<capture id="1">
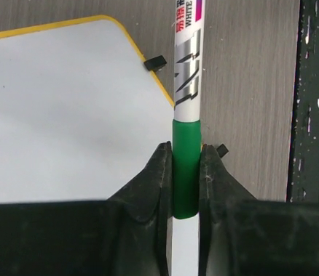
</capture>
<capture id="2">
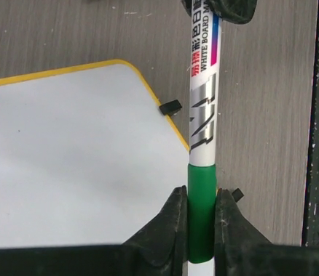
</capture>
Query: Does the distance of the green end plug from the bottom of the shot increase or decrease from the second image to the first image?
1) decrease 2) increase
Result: 2)
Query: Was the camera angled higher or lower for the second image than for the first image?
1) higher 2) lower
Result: 1)
